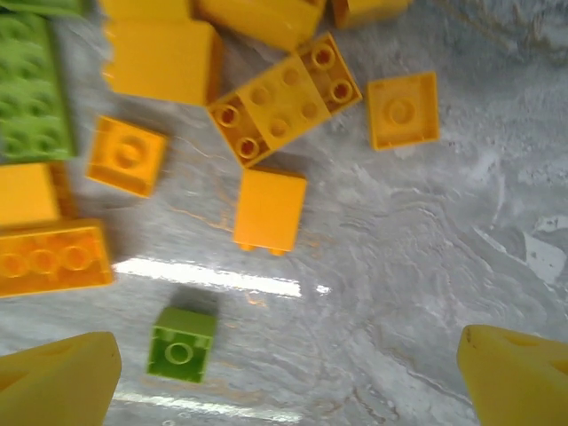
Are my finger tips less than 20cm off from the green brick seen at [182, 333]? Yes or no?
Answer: Yes
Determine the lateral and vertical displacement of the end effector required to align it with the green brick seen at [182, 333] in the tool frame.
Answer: Left by 5.5cm, then down by 6.4cm
